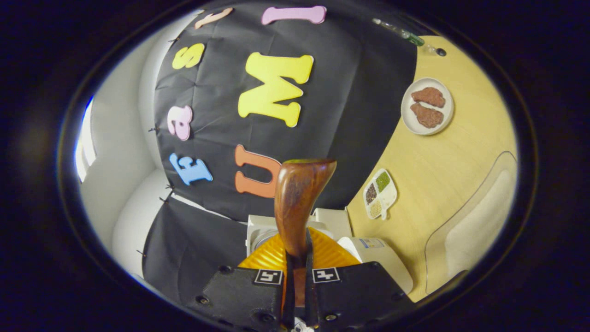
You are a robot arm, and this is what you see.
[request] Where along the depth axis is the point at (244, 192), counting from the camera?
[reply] 78.7 cm from the camera.
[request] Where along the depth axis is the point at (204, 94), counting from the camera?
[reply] 56.5 cm from the camera.
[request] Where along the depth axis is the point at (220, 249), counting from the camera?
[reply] 79.6 cm from the camera.
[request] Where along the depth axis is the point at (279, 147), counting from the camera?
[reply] 65.7 cm from the camera.
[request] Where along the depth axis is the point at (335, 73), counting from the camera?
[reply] 42.8 cm from the camera.
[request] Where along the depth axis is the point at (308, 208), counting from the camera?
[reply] 8.5 cm from the camera.
